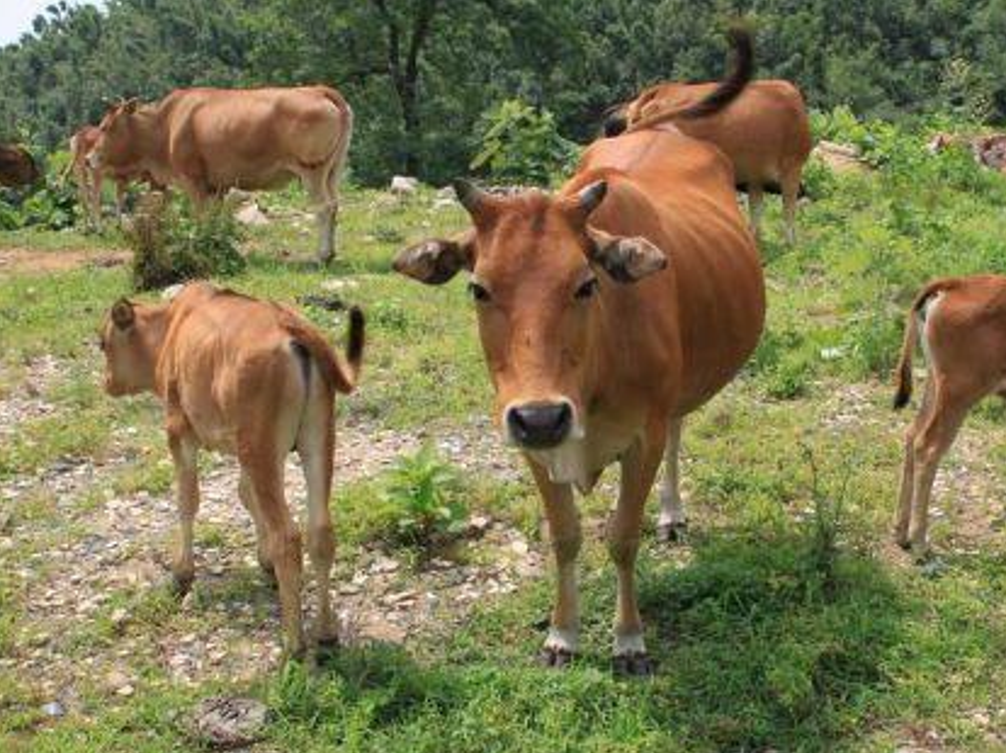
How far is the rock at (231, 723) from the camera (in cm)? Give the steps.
Opposite edges: (193, 723), (267, 723)
Physical span ≈ 31.7 cm
Apparent span = 267 − 193 = 74 px
Focal length ≈ 1180 px
Distance from the camera = focal length × physical span ÷ apparent span = 1180 × 31.7 ÷ 74 = 505.5 cm
